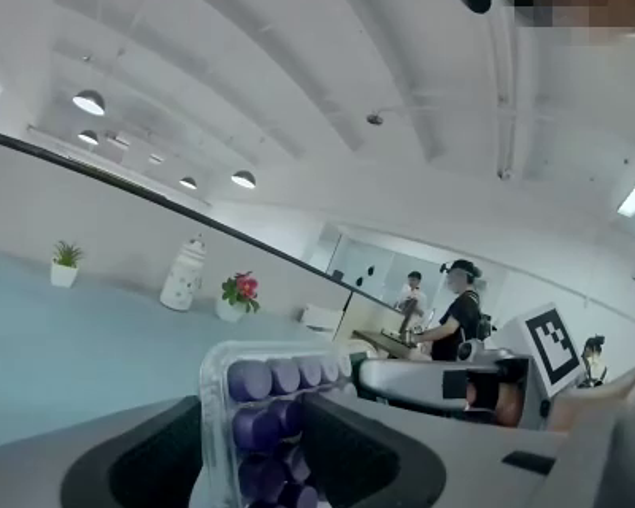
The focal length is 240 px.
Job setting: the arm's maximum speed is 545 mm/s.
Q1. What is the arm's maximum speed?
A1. 545 mm/s

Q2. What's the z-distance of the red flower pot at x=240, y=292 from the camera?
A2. 1.9 feet

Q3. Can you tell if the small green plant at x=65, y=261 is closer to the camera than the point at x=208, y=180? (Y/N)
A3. Y

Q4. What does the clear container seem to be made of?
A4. It seems to be made of thin transparent plastic.

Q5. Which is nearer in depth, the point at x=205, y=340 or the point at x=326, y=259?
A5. the point at x=205, y=340

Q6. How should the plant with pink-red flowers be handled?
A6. Grip it gently by its white pot and keep it upright, without squeezing the flowers.

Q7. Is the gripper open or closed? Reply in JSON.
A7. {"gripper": "open"}

